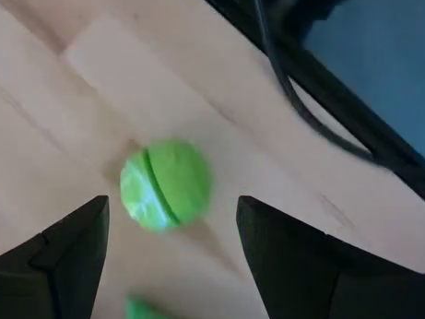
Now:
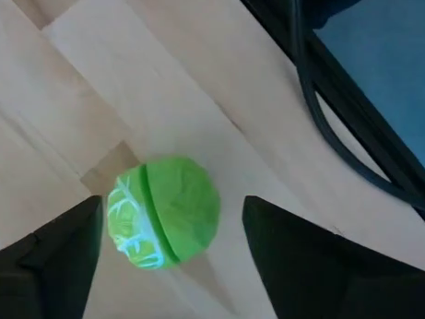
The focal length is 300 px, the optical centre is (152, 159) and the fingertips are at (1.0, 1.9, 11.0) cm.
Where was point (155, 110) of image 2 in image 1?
[153, 107]
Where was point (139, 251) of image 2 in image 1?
[147, 215]
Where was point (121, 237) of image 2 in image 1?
[131, 204]
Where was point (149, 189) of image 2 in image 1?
[151, 164]
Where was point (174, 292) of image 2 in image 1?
[179, 250]
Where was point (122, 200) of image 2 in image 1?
[130, 175]
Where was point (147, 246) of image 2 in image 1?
[153, 211]
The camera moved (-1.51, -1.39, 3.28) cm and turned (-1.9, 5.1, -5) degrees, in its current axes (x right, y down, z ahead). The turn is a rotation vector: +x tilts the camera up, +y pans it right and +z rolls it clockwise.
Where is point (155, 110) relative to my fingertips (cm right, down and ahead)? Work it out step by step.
Same point in image 1: (153, 107)
Lens distortion: small
Without the rotation = (153, 107) rotated by (1.9, -5.1, 5) degrees = (131, 96)
Disparity in x = 131 - 155 = -24 px
Pixels from centre = 131 - 152 = -21 px
Depth = (focal length · move right - pixels from centre · move ahead) / disparity = (300 · (-1.51) - (-21) · 3.28) / (-24) = (-453 - (-68.88)) / (-24) = -384.12 / (-24) = 16.0 cm
Right of the camera = (x - centre x) · depth / focal length = (155 - 152) · 16.0 / 300 = 0.2 cm
Down from the camera = (y - centre y) · depth / focal length = (110 - 159) · 16.0 / 300 = -2.6 cm
From the fingertips = (right, down, depth) - fingertips = (0.2, -2.6, 16.0) - (1.0, 1.9, 11.0) = (-0.8, -4.5, 5.0) cm
Between the fingers? no
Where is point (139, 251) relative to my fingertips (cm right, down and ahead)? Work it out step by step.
Same point in image 1: (147, 215)
Lens distortion: small
Without the rotation = (147, 215) rotated by (1.9, -5.1, 5) degrees = (116, 203)
Disparity in y = 203 - 251 = -48 px
Pixels from centre = 203 - 159 = 44 px
Depth = (focal length · move down - pixels from centre · move ahead) / disparity = (300 · (-1.39) - 44 · 3.28) / (-48) = (-417 - 144.32) / (-48) = -561.32 / (-48) = 11.7 cm
Right of the camera = (x - centre x) · depth / focal length = (139 - 152) · 11.7 / 300 = -0.5 cm
Down from the camera = (y - centre y) · depth / focal length = (251 - 159) · 11.7 / 300 = 3.6 cm
From the fingertips = (right, down, depth) - fingertips = (-0.5, 3.6, 11.7) - (1.0, 1.9, 11.0) = (-1.5, 1.7, 0.7) cm
Between the fingers? no
